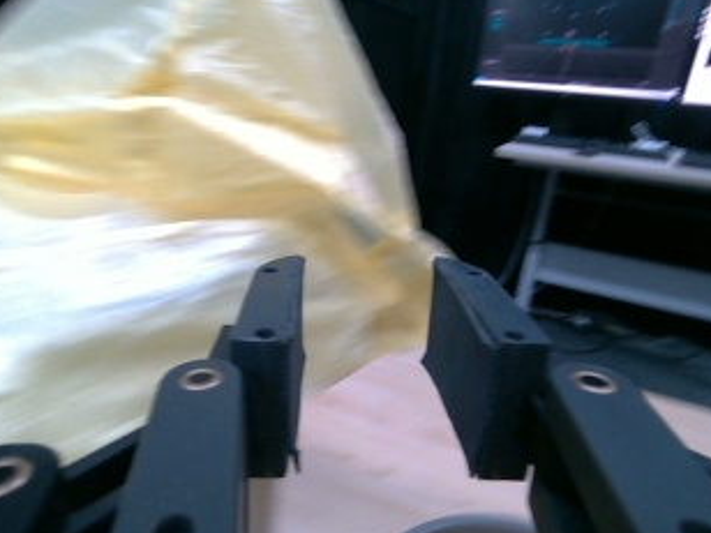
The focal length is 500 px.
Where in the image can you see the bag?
(68, 220)

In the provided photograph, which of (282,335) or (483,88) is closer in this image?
(282,335)

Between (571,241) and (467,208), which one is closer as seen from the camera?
(571,241)

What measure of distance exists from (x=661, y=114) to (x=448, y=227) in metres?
0.854

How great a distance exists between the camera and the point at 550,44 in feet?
5.393

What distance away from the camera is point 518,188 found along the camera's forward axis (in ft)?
6.643

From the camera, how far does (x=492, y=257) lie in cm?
215.1

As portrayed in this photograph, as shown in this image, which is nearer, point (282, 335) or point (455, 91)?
point (282, 335)

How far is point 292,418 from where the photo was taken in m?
0.078

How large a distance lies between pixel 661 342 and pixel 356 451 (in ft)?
6.366

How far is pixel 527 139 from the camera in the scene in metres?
1.610

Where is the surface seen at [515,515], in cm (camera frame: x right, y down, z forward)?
(11.7, 18.3, 37.5)

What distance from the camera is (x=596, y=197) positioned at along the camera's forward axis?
1817mm

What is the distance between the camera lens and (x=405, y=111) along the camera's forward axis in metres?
2.077

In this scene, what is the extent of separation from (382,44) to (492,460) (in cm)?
178.9

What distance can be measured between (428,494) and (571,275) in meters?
1.607

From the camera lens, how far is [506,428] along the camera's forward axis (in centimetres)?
7.9

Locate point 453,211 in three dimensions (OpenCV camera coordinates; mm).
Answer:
(415, -237, 2171)
